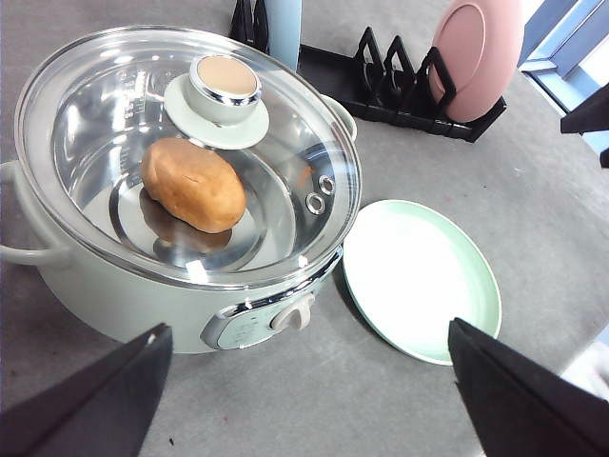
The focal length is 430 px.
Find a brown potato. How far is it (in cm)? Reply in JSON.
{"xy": [193, 184], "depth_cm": 34.0}
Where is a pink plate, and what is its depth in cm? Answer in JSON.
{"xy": [474, 53], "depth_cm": 59.9}
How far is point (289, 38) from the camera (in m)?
0.48
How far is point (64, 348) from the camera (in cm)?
33.4
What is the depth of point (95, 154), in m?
0.35
